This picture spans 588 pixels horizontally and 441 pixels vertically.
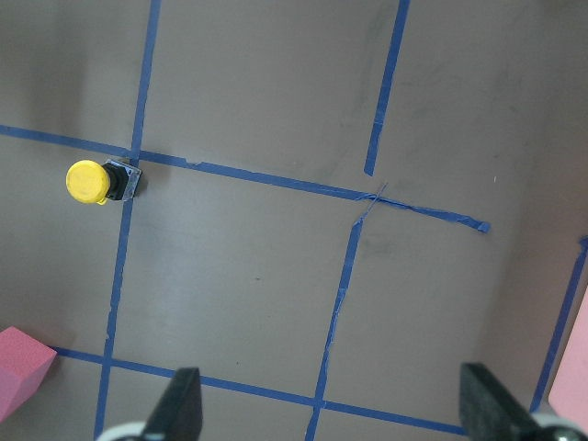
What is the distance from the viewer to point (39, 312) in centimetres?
47.6

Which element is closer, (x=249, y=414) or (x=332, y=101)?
(x=332, y=101)

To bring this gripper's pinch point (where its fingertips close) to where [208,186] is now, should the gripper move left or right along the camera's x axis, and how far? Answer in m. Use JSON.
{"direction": "left", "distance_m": 0.104}

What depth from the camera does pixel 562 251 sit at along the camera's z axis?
1.454 feet

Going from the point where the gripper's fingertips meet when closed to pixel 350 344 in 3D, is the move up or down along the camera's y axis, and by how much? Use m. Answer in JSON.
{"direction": "down", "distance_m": 0.076}

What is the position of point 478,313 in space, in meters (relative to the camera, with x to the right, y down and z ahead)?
(0.196, 0.098, 0.456)

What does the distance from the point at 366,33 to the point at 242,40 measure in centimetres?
12.3

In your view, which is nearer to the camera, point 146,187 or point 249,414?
point 146,187

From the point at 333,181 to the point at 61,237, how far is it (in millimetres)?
301

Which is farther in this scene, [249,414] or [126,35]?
[249,414]

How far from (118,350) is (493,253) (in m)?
0.422

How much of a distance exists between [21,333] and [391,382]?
1.370ft

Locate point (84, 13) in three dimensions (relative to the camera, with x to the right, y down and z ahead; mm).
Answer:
(-212, -211, 428)

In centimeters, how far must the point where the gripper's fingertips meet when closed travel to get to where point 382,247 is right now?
30.2

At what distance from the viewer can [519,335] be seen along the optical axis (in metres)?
0.458

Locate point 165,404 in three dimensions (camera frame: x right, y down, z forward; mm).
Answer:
(-36, 52, 120)

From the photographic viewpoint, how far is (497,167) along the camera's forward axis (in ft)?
1.424

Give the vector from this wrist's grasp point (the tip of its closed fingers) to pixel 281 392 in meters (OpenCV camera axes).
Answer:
(-0.027, 0.134, 0.317)

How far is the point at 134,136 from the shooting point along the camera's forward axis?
44.4 centimetres

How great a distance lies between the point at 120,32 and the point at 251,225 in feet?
0.772

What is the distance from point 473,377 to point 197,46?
0.402 metres

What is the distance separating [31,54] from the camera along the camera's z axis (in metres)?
0.436

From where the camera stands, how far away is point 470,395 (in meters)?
0.136

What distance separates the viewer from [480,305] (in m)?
0.455

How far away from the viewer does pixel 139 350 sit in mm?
477
